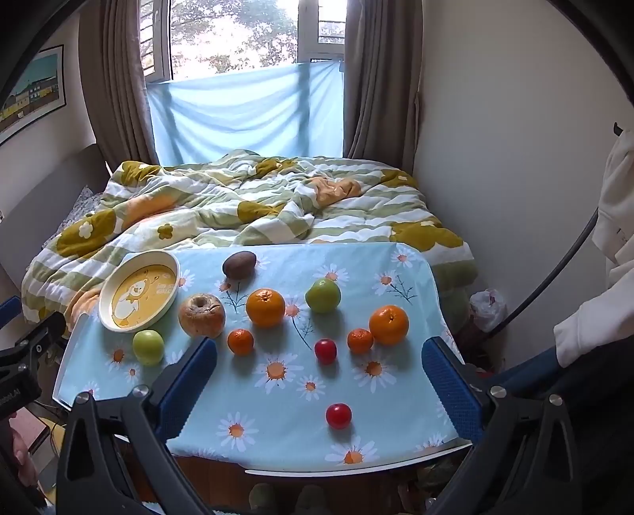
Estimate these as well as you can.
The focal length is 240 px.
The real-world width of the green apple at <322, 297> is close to 4.7 cm.
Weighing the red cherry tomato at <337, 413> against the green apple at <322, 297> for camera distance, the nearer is the red cherry tomato.
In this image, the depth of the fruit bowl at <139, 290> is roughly 39.4 cm.
